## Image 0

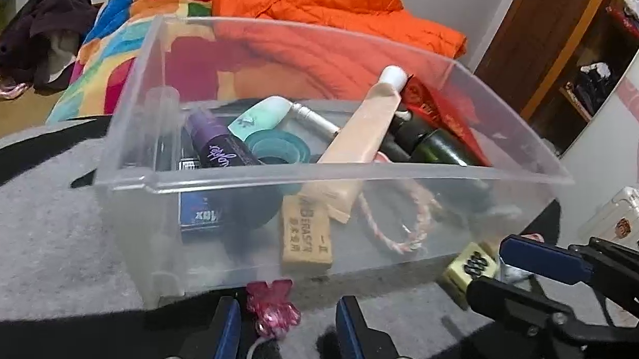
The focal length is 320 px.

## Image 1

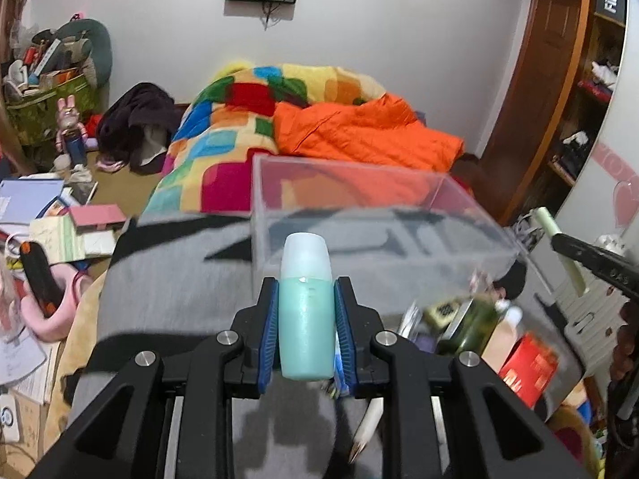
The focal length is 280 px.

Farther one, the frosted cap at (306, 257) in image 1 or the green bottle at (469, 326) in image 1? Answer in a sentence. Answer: Between the frosted cap at (306, 257) in image 1 and the green bottle at (469, 326) in image 1, the more distant from the lens is the green bottle.
